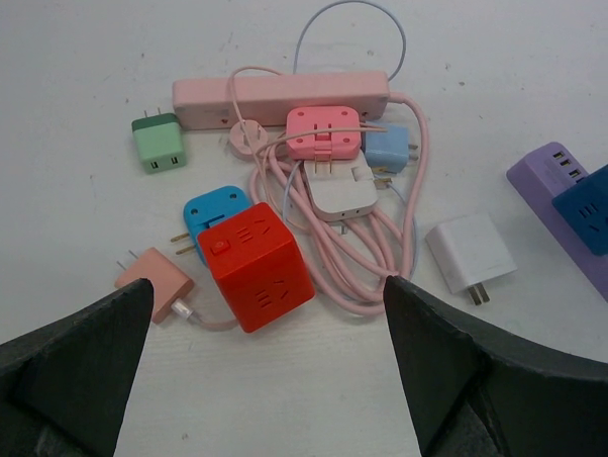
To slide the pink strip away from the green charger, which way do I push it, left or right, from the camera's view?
right
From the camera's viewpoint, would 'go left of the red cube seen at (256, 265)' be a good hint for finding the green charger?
yes
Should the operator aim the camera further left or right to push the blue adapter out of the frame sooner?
right
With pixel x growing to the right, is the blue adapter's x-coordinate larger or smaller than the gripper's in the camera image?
smaller
